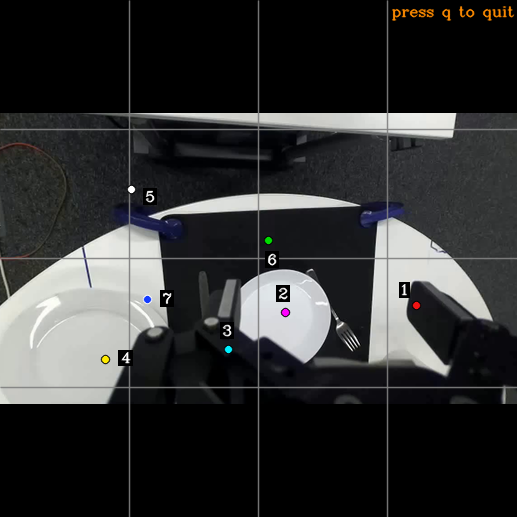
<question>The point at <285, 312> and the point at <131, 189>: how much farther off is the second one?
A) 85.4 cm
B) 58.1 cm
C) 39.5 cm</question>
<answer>B</answer>
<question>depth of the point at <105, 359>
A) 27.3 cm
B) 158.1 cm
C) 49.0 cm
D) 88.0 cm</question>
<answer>C</answer>
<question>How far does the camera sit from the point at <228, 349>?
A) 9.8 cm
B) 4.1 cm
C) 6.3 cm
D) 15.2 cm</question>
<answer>A</answer>
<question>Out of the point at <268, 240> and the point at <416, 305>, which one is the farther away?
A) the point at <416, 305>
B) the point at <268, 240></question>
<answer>B</answer>
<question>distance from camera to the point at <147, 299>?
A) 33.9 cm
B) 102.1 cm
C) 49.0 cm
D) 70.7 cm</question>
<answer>C</answer>
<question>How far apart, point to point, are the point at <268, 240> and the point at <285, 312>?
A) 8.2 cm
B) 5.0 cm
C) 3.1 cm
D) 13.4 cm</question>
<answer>D</answer>
